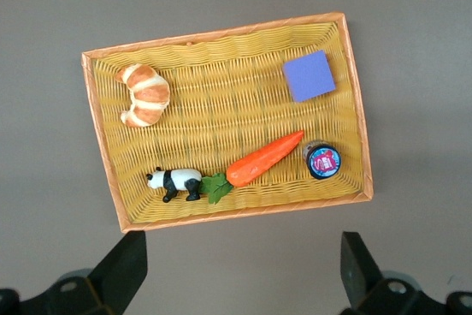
left/right distance from the fingertips to the croissant
Use cm. No need to be exact.
Answer:
Left 16cm
need to line up on the basket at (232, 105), how much each way
Use cm. No need to be exact.
Answer:
Left 4cm / up 6cm
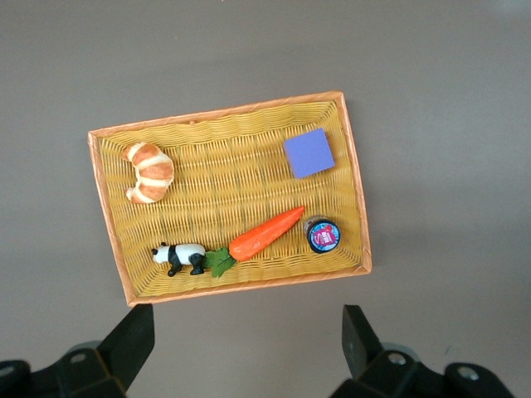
left/right distance from the fingertips to the croissant
Use cm. No need to be exact.
Answer:
Left 17cm
need to line up on the basket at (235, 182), how much each way
Use cm. No need to be exact.
Answer:
Left 5cm / up 6cm
